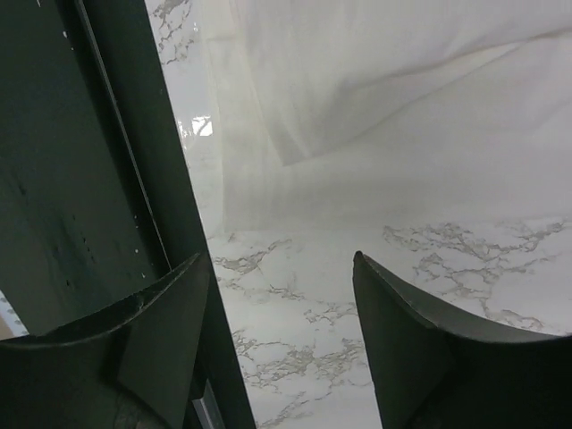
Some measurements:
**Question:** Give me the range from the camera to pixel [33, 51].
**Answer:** 0.167 m.

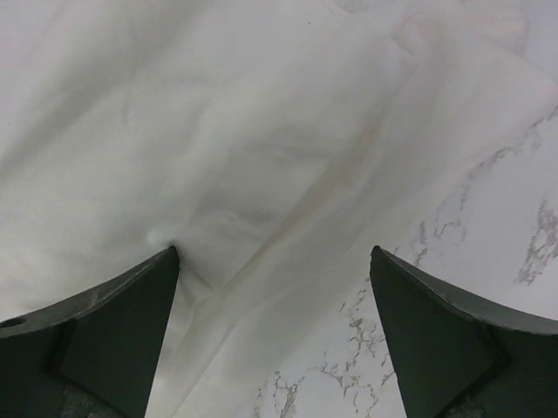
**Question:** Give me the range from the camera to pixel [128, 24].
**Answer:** 0.134 m.

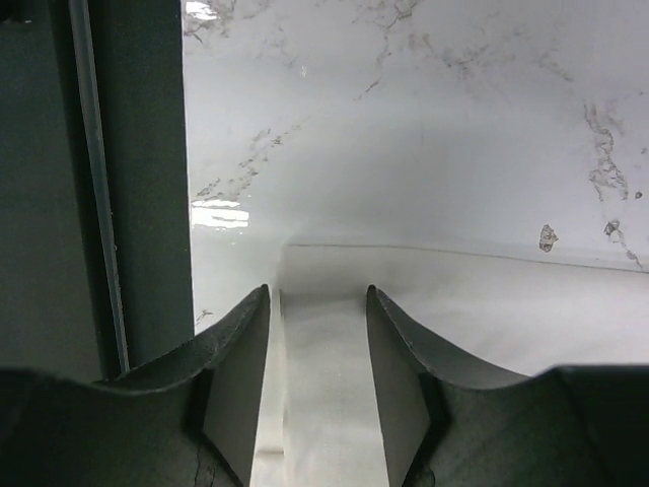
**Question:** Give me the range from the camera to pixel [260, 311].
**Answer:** 0.126 m.

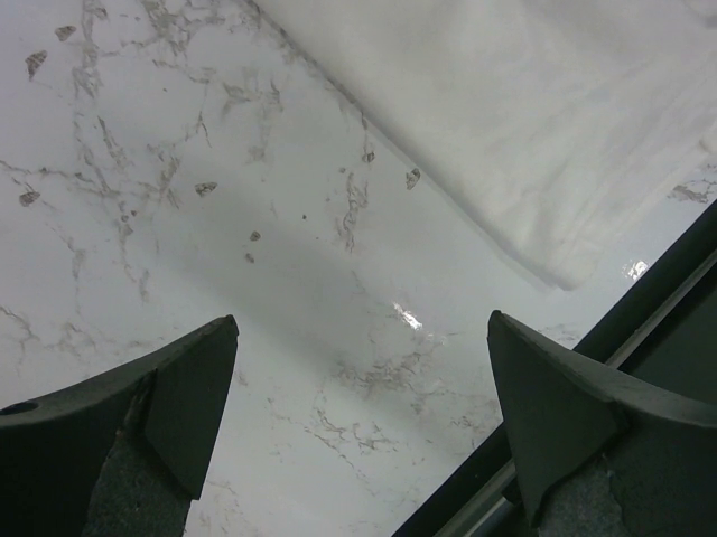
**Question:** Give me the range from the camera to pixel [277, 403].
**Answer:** 0.251 m.

